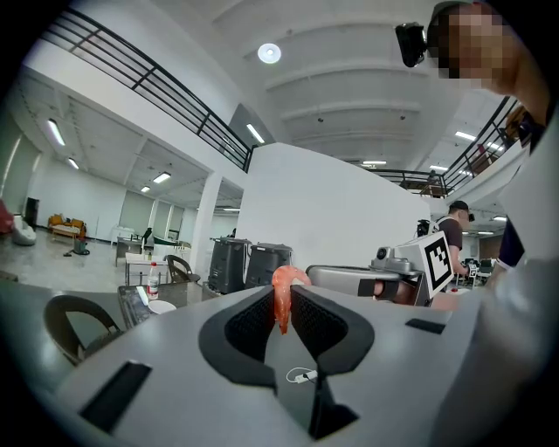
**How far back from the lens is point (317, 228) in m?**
Close to 2.32 meters.

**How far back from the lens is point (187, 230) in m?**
Close to 5.94 meters.

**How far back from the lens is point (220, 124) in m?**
Close to 2.51 meters.

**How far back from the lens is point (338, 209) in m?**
Close to 2.22 meters.

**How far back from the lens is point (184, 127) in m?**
Close to 1.64 meters.

